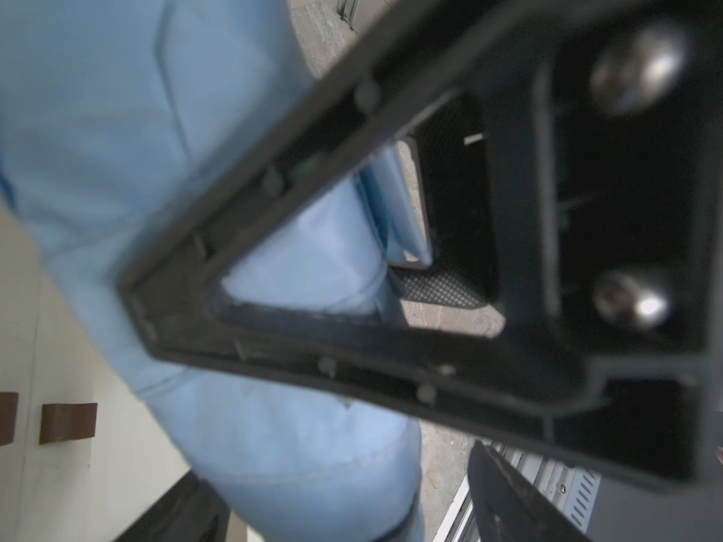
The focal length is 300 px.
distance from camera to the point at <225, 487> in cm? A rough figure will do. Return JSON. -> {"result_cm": 7}
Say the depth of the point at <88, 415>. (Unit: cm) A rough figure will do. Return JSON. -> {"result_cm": 20}
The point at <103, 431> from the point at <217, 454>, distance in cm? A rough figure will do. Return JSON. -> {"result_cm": 23}
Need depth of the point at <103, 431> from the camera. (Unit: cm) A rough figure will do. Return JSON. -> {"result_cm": 22}
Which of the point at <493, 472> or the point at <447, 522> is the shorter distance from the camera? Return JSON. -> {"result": "point at <493, 472>"}
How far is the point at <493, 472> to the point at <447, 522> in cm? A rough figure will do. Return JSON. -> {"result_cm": 35}
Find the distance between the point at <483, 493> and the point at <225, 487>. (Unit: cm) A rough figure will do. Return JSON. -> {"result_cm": 7}
